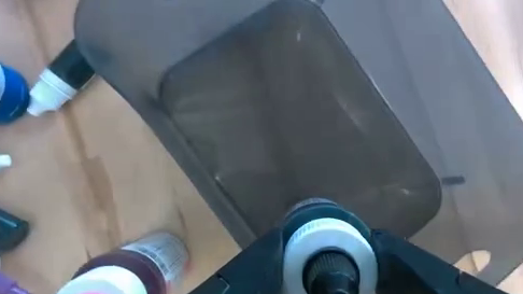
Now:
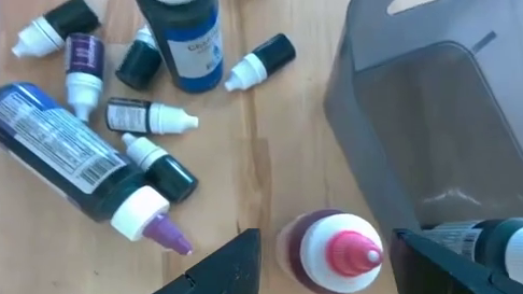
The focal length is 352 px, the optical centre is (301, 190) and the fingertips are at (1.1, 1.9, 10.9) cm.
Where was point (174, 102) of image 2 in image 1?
out of view
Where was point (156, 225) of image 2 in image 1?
out of view
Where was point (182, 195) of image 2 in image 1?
[11, 241]
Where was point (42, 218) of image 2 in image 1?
out of view
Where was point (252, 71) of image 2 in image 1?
[52, 90]
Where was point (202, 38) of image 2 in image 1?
out of view
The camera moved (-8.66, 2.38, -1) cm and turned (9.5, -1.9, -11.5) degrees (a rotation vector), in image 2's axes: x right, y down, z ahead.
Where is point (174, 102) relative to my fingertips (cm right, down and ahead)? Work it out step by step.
Match in image 1: out of view, so can't triangulate
Estimated depth ≈ 21.2 cm
Right of the camera = (x - centre x) · depth / focal length = (174 - 301) · 21.2 / 352 = -7.6 cm
Down from the camera = (y - centre y) · depth / focal length = (102 - 190) · 21.2 / 352 = -5.3 cm
Offset = (right, down, depth) - fingertips = (-7.6, -5.3, 21.2) - (1.1, 1.9, 10.9) = (-8.7, -7.2, 10.3) cm
Would closing now pinch that exact spot? no
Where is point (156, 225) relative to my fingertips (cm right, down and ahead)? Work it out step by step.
Match in image 1: out of view, so can't triangulate
Estimated depth ≈ 17.7 cm
Right of the camera = (x - centre x) · depth / focal length = (156 - 301) · 17.7 / 352 = -7.3 cm
Down from the camera = (y - centre y) · depth / focal length = (225 - 190) · 17.7 / 352 = 1.8 cm
Offset = (right, down, depth) - fingertips = (-7.3, 1.8, 17.7) - (1.1, 1.9, 10.9) = (-8.4, -0.1, 6.8) cm
Would closing now pinch that exact spot? no
